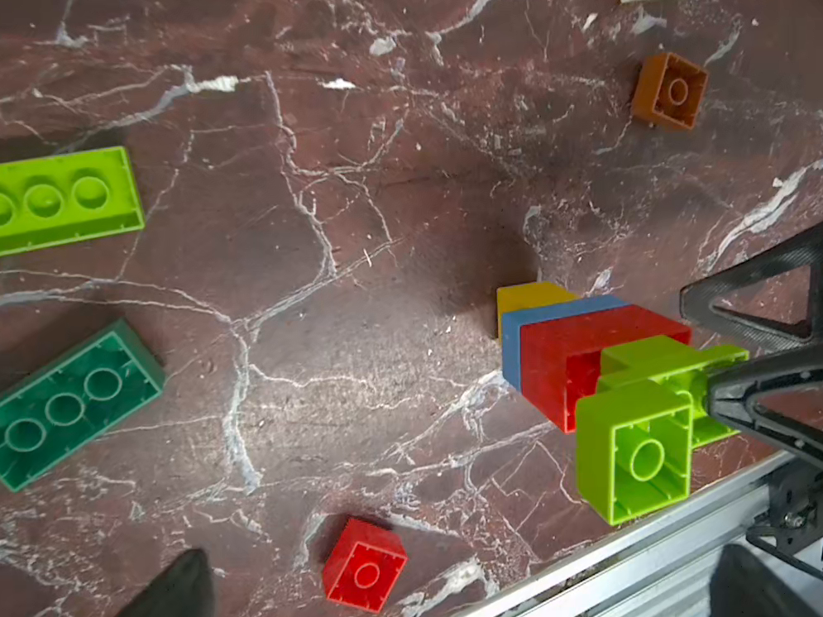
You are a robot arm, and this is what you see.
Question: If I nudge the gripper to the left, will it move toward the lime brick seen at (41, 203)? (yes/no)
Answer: Yes

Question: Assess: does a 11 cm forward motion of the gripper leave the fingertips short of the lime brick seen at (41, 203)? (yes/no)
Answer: Yes

